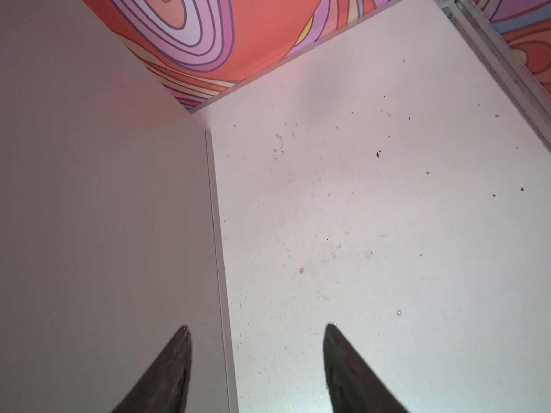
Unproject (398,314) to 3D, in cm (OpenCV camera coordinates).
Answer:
(14.8, 12.4, 30.2)

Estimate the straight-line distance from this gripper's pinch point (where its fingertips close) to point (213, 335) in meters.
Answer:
0.271

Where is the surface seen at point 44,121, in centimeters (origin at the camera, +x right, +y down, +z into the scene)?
(-19.3, -6.7, 17.4)

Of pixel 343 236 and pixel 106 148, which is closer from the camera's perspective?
pixel 106 148

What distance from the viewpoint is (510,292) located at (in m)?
0.279

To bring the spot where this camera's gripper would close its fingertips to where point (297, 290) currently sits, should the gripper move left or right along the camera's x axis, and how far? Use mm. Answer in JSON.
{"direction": "right", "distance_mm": 40}

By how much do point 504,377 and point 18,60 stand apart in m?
0.525

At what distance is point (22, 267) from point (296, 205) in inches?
12.58

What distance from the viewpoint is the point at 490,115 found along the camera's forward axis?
336 mm

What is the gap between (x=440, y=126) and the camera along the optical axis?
0.351m

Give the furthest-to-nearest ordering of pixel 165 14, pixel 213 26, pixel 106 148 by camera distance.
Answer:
pixel 213 26, pixel 165 14, pixel 106 148

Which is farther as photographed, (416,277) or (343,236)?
(343,236)

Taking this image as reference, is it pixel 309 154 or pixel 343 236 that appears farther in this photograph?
pixel 309 154

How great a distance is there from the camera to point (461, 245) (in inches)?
11.96

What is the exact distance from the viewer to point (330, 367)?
0.090 meters

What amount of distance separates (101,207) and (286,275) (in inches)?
10.01

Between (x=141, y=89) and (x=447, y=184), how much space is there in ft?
1.418

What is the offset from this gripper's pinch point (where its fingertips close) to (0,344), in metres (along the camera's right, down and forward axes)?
(-0.152, 0.027, 0.027)

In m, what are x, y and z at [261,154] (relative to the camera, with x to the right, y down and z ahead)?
(-0.029, -0.091, 0.434)

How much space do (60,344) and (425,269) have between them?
0.372m

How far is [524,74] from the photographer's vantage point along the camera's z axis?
36.8 centimetres

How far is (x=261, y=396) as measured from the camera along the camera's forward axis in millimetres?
318

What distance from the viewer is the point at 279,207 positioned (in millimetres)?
392

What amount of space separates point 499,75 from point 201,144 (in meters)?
0.466

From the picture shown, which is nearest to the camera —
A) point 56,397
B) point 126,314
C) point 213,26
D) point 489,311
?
point 56,397

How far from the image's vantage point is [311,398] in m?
0.302

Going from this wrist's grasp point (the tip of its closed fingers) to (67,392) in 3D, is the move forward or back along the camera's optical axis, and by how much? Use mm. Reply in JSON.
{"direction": "forward", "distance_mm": 54}
